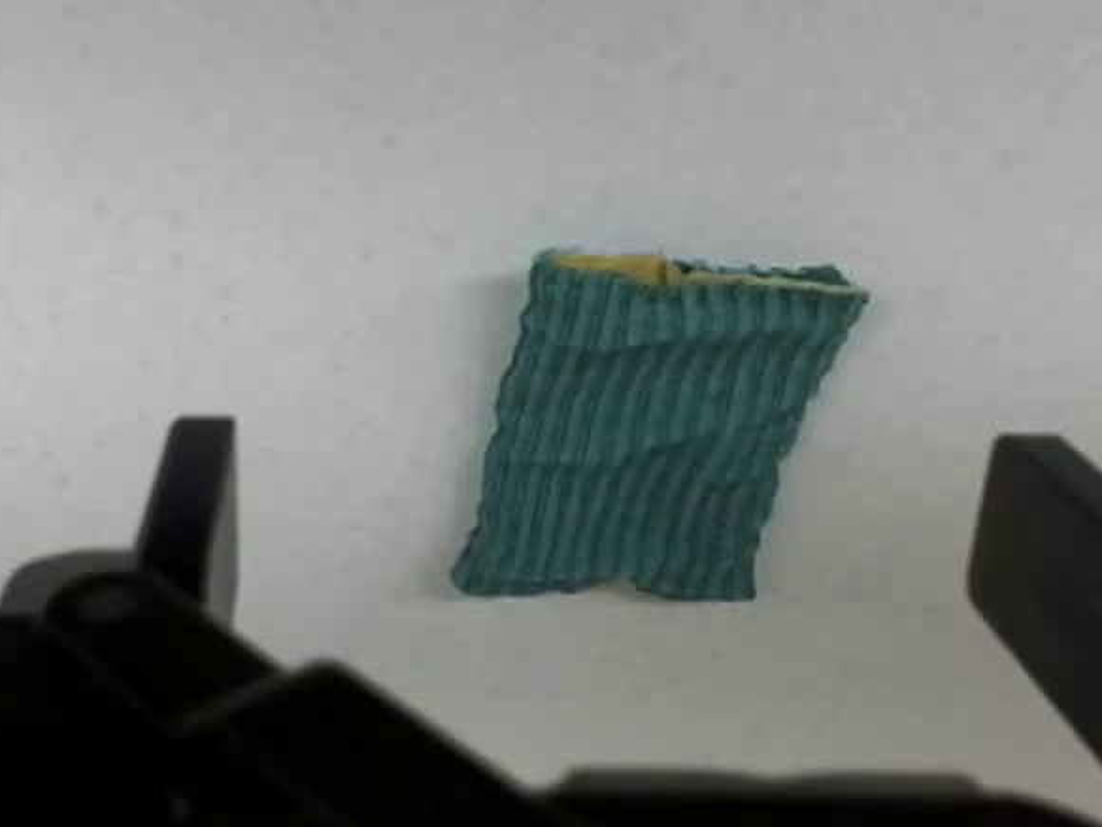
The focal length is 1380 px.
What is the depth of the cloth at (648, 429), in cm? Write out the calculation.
True size ≈ 7.7 cm
Endpoints: (498, 391), (780, 463)
Size in the image = √((780 - 498)² + (463 - 391)²) = 291 px
Depth = focal length · true size / size in the image = 1380 · 7.7 / 291 = 36.5 cm
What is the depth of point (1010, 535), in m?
0.15
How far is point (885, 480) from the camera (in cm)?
38.1
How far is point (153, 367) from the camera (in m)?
0.37
